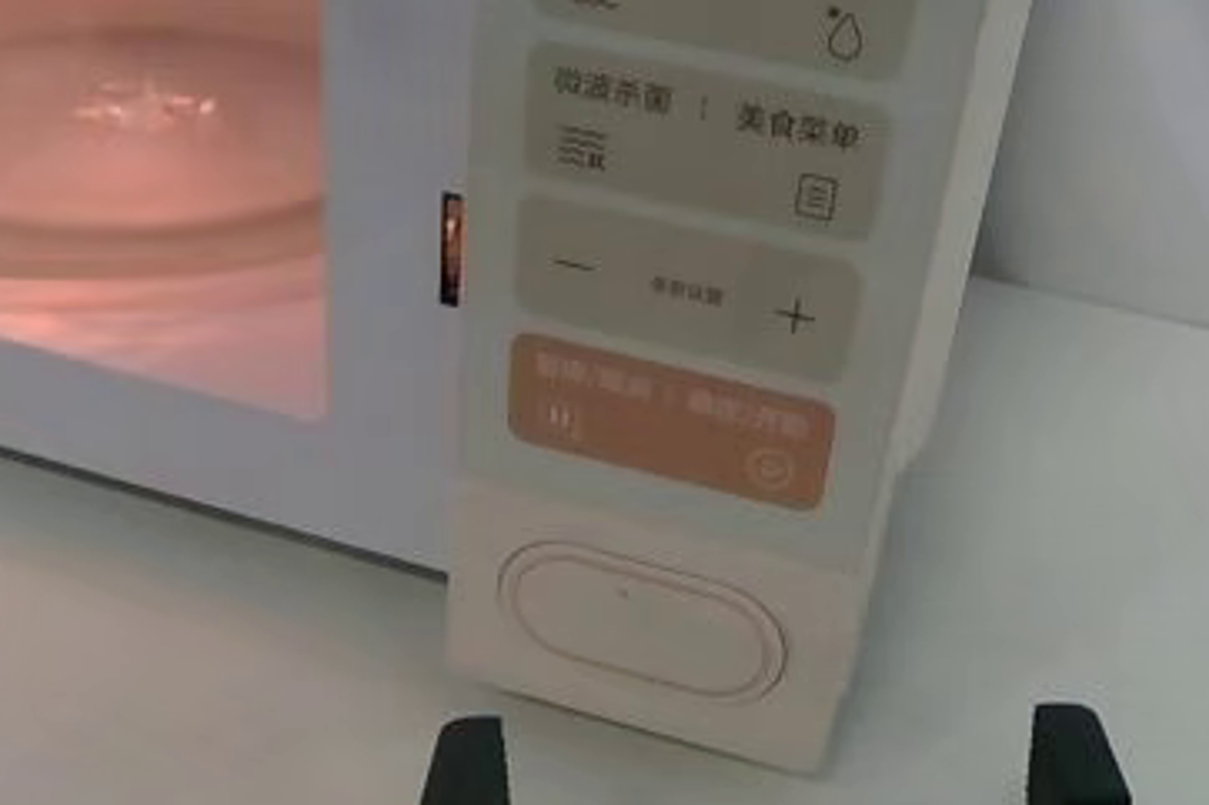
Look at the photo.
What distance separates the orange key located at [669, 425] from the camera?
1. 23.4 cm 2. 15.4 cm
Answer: 1
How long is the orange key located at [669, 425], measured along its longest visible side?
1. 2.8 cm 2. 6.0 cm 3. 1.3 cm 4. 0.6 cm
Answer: 2
